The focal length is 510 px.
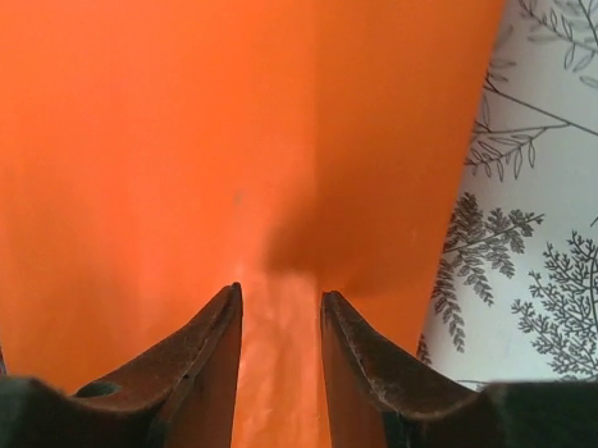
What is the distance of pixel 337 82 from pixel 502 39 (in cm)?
5.1

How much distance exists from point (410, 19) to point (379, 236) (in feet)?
0.22

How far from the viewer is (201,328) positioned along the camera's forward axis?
0.350 feet

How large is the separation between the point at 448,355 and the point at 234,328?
0.09 metres

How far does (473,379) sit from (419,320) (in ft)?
0.09

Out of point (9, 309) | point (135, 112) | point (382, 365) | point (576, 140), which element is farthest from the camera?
point (9, 309)

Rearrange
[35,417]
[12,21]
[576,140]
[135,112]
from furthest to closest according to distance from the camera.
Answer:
[12,21], [135,112], [576,140], [35,417]

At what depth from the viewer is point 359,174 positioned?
0.17 m

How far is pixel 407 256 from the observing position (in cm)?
17.1

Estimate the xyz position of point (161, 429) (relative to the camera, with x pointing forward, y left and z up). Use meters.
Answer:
(0.057, 0.016, -0.024)

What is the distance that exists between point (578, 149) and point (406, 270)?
6.3 centimetres

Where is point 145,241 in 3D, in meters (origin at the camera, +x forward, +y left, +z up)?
(0.213, 0.065, -0.007)

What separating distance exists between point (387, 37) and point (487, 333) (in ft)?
0.33

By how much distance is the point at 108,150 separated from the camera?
21.7 centimetres

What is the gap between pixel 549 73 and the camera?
5.70 inches

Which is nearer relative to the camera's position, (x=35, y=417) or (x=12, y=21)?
(x=35, y=417)

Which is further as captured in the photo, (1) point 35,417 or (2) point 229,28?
(2) point 229,28

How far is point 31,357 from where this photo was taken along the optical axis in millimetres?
253

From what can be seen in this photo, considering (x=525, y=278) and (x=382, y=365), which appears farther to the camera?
(x=525, y=278)

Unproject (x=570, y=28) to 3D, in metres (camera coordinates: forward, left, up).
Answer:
(0.140, -0.074, 0.053)

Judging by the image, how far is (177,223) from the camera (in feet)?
0.67

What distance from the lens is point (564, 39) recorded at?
141 mm

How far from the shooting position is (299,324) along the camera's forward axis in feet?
0.59
